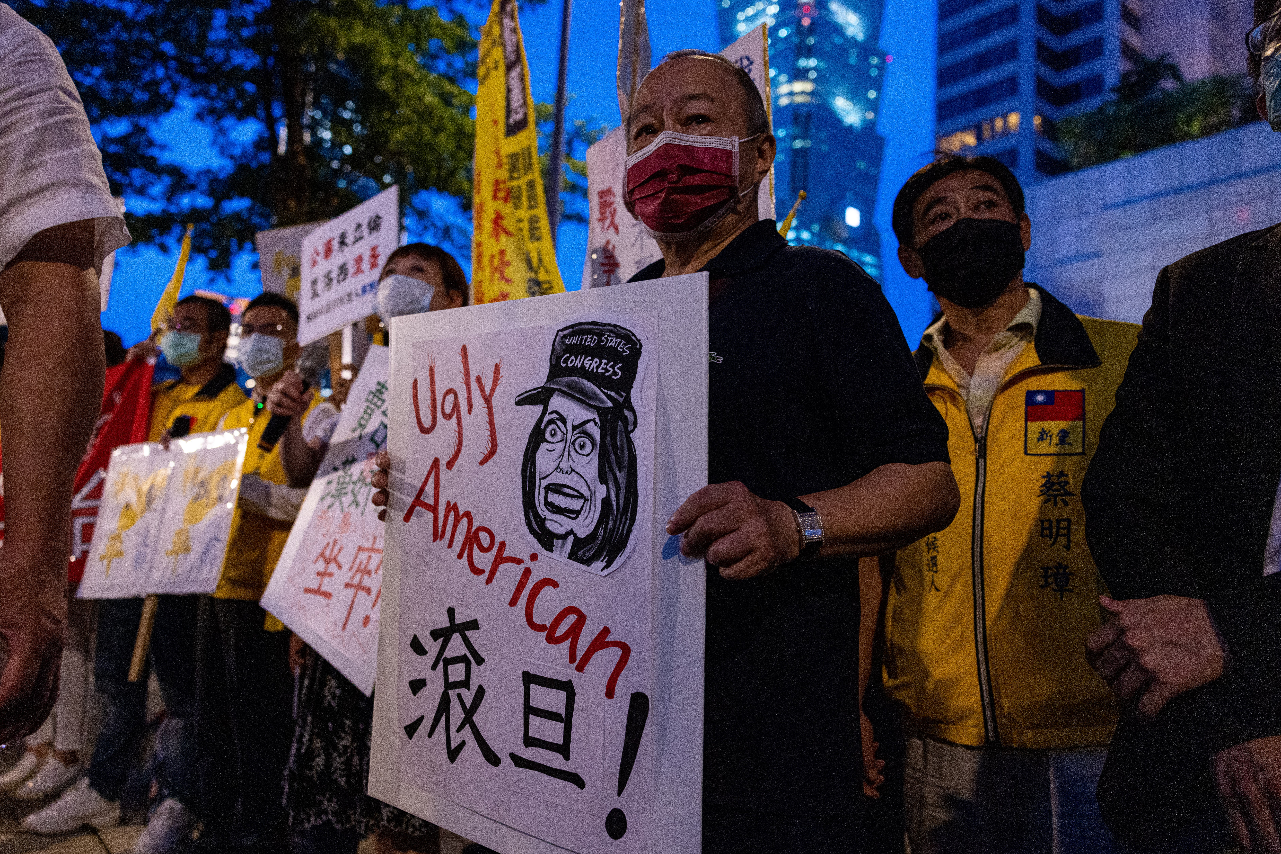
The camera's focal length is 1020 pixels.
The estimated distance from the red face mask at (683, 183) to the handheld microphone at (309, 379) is 147 cm.
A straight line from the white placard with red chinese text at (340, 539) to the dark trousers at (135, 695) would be 115 cm long.
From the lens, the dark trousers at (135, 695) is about 257 cm away.
